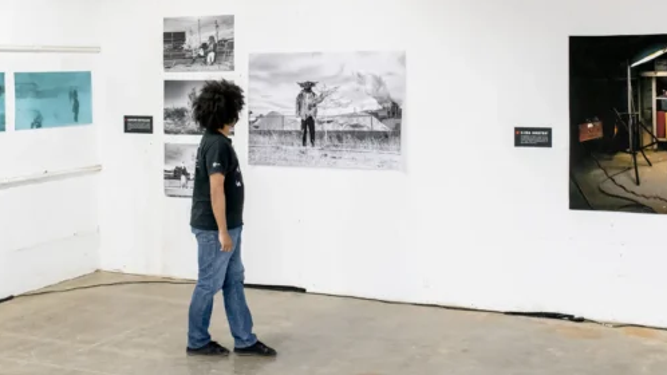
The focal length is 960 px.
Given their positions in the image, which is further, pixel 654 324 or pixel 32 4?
pixel 32 4

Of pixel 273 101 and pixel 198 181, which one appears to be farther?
pixel 273 101

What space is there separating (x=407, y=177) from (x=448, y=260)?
2.13 feet

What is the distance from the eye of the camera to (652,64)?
19.5ft

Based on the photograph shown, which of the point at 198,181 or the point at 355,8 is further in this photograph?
the point at 355,8

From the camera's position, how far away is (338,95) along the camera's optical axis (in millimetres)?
6976

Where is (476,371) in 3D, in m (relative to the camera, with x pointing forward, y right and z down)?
(5.36, 0.80, 1.03)

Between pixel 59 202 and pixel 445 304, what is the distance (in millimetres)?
3121

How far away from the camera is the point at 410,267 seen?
685 centimetres

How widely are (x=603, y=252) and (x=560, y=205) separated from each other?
412mm

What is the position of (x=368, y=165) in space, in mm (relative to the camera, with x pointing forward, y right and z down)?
(6920, 256, -159)

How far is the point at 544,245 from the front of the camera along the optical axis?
21.0ft

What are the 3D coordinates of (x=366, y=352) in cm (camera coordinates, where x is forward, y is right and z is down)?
(575, 20, 98)

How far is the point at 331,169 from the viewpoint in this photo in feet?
23.2

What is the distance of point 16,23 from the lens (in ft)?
23.3

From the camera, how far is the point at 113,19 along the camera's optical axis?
7.76m

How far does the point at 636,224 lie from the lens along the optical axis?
20.1 ft

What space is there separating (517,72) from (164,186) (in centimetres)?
299

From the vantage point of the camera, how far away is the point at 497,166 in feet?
21.3

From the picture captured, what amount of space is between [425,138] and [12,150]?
9.92 feet

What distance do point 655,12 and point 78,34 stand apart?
4.38 m
